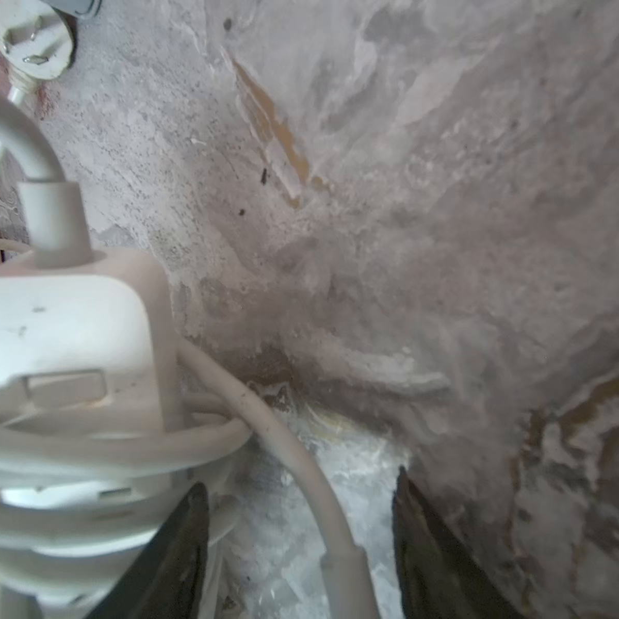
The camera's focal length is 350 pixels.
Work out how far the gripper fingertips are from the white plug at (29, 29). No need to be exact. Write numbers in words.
Two hundred thirty-seven millimetres

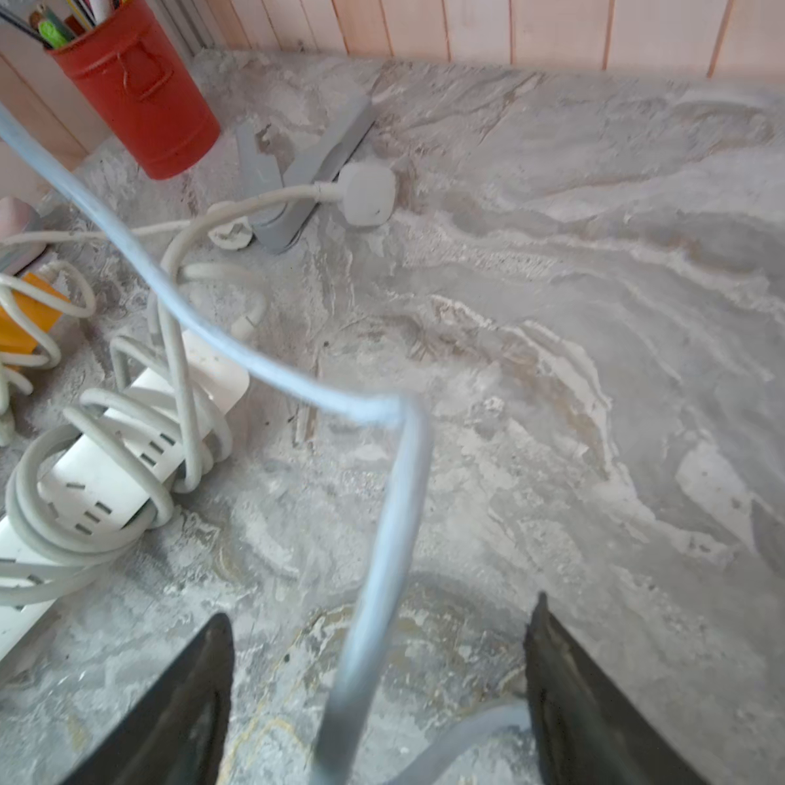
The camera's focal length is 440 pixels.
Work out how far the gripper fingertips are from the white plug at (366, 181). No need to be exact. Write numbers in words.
Two hundred fifty-two millimetres

